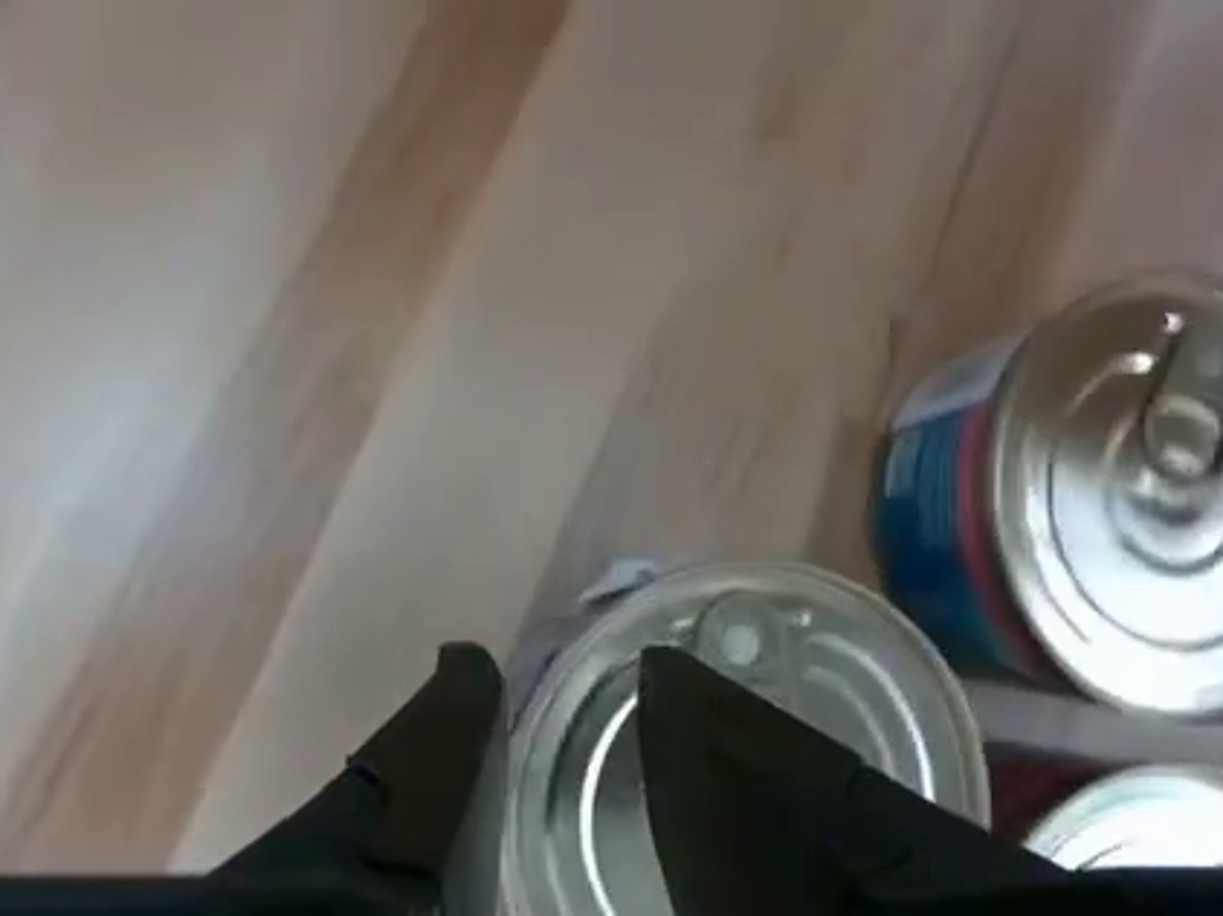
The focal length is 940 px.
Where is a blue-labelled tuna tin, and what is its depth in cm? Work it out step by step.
Pixel: (1125, 505)
Edges: (1095, 698), (1166, 275)
Span in the image = √((1166 − 1095)² + (698 − 275)²) = 429 px
Actual span ≈ 8.3 cm
Distance from the camera = focal length × actual span / span in the image = 940 × 8.3 / 429 = 18.2 cm
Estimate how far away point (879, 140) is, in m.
0.212
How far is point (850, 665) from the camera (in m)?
0.146
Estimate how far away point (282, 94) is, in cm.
18.5
